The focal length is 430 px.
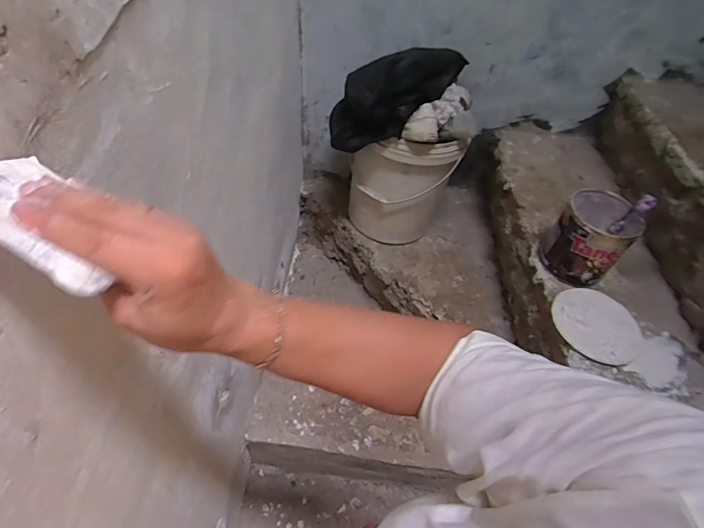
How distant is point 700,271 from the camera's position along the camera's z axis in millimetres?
834

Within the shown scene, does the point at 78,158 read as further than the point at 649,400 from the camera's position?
Yes

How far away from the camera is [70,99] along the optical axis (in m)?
0.32

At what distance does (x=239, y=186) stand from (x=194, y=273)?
0.53 meters

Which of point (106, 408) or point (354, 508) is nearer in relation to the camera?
point (106, 408)

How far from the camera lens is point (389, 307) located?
1.23m

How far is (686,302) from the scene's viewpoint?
2.811ft

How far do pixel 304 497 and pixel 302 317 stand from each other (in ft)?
3.39

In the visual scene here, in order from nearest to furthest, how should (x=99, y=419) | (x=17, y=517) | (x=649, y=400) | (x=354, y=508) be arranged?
1. (x=649, y=400)
2. (x=17, y=517)
3. (x=99, y=419)
4. (x=354, y=508)

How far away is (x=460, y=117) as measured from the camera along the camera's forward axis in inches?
37.76

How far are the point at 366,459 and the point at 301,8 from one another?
1.09 m

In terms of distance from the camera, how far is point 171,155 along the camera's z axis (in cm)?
48.5

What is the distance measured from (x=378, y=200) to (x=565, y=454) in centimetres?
93.1

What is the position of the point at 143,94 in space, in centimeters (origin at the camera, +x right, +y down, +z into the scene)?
(-20.2, -16.4, 41.1)

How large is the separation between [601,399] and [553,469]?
5.1 cm

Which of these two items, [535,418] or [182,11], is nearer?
[535,418]

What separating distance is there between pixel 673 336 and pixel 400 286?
0.59 metres

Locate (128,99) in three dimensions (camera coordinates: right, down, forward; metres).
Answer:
(-0.204, -0.151, 0.388)

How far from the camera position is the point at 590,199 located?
0.90m

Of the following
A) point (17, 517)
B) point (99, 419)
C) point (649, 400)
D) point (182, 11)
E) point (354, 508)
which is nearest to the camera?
point (649, 400)

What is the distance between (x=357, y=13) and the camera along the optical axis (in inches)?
40.07

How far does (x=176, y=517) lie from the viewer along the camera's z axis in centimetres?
64.7

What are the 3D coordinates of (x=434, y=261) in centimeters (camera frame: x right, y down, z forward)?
(22.8, -0.8, 118.3)
